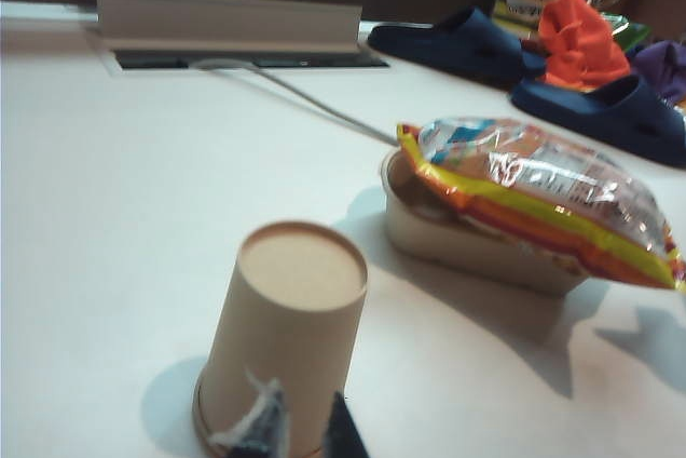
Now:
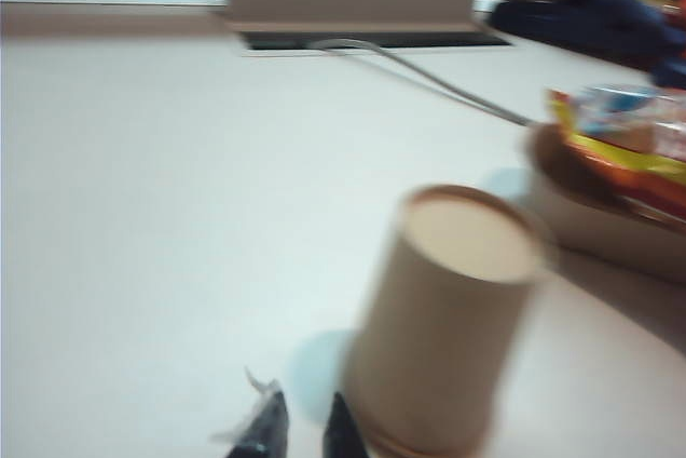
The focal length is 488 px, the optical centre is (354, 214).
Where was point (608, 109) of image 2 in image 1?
[452, 140]
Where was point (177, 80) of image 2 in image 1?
[40, 103]
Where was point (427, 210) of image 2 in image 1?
[265, 245]
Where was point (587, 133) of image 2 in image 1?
[432, 161]
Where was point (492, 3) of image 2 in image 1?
[371, 26]
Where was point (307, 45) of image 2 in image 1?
[187, 64]
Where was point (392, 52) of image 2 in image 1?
[271, 73]
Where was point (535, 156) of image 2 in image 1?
[391, 180]
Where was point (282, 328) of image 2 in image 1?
[142, 361]
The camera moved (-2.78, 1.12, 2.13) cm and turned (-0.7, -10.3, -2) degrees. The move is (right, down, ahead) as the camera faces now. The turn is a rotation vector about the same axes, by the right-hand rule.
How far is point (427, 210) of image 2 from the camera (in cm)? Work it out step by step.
Match in image 1: (265, 245)
Lens distortion: small
With the camera's turn undone = (265, 245) rotated by (0.7, 10.3, 2) degrees = (353, 237)
Disparity in x = 353 - 427 = -74 px
Pixels from centre = 353 - 354 = -1 px
Depth = (focal length * move right - pixels from centre * move ahead) / disparity = (488 * (-2.78) - (-1) * 2.13) / (-74) = (-1356.64 - (-2.13)) / (-74) = -1354.51 / (-74) = 18.3 cm
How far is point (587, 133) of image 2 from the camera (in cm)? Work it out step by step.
Match in image 1: (432, 161)
Lens distortion: small
With the camera's turn undone = (432, 161) rotated by (0.7, 10.3, 2) degrees = (528, 157)
Disparity in x = 528 - 587 = -59 px
Pixels from centre = 528 - 354 = 174 px
Depth = (focal length * move right - pixels from centre * move ahead) / disparity = (488 * (-2.78) - 174 * 2.13) / (-59) = (-1356.64 - 370.62) / (-59) = -1727.26 / (-59) = 29.3 cm
